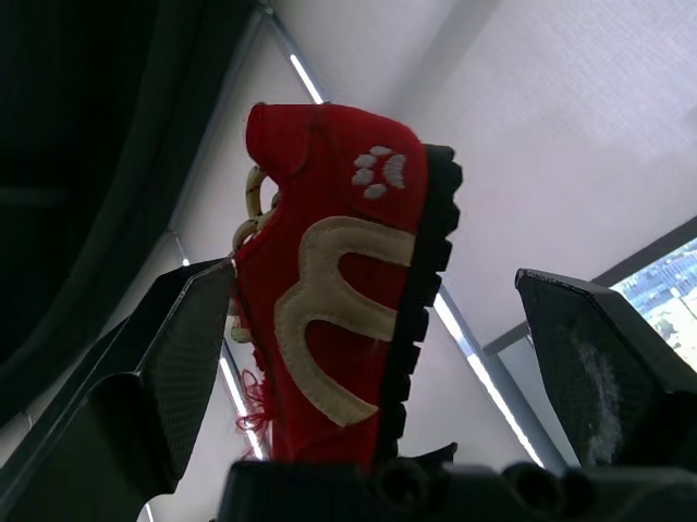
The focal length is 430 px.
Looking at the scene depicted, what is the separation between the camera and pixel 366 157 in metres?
0.11

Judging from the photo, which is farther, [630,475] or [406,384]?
[406,384]

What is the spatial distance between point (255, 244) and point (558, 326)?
7.7 cm

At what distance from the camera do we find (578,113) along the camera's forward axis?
794mm

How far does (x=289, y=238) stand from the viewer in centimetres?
11.3

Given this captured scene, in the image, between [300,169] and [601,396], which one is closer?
[601,396]

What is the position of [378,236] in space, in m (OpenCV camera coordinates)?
(0.007, -0.006, 0.107)

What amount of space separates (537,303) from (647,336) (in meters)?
0.03

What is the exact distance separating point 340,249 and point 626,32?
86.0 centimetres

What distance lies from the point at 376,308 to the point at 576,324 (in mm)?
47

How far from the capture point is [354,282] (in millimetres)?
110

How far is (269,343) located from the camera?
0.12 meters

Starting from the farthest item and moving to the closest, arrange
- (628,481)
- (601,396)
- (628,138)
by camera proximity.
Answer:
(628,138) > (601,396) > (628,481)

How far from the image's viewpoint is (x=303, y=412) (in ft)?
0.38

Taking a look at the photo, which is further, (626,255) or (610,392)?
(626,255)

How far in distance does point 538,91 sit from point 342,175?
2.855ft

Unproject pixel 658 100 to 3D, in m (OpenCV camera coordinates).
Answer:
(0.517, -0.271, 0.710)

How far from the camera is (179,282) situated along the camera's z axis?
3.29 inches

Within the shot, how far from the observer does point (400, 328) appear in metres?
0.11

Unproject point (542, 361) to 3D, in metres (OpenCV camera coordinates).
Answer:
(0.042, 0.022, 0.094)

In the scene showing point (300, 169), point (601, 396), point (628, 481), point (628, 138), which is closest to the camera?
point (628, 481)

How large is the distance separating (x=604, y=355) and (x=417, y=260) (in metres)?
0.05

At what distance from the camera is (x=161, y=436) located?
0.07 meters
